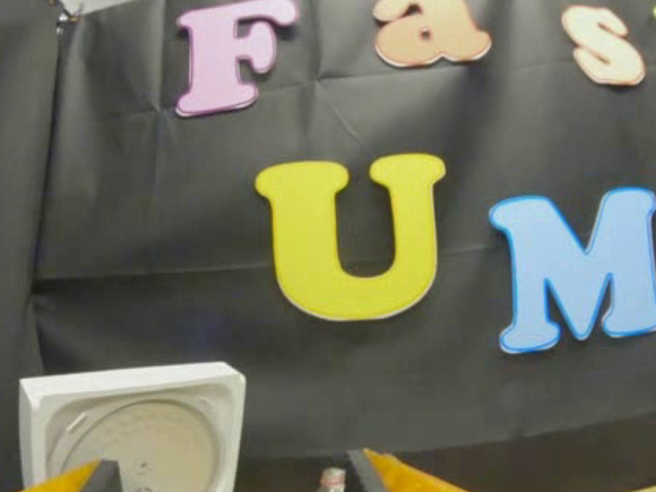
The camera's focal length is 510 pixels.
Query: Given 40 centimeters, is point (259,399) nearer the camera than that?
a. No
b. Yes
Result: a
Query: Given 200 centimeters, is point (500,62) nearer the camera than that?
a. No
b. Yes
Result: b
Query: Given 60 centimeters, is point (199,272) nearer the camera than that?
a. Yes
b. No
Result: b
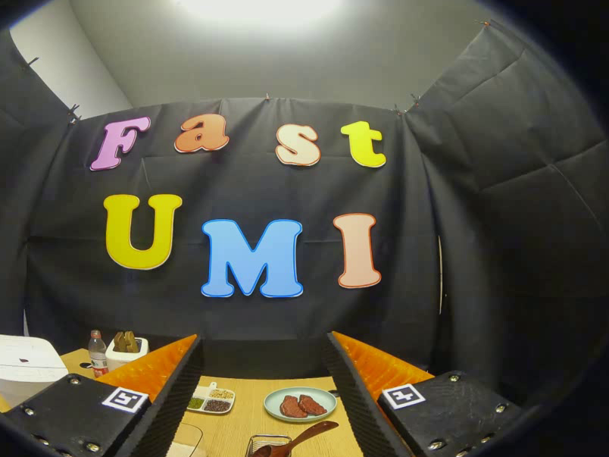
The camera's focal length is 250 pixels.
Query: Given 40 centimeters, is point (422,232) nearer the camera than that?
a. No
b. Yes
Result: a
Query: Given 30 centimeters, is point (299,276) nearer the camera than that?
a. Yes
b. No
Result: b
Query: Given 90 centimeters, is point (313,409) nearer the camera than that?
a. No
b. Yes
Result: b
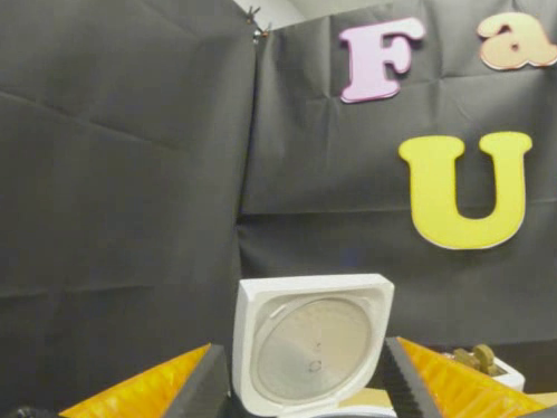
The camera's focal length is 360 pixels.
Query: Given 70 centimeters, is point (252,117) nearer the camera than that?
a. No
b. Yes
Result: a
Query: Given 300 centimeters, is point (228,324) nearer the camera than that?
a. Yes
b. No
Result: a
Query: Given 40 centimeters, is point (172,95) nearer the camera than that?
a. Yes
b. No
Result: b
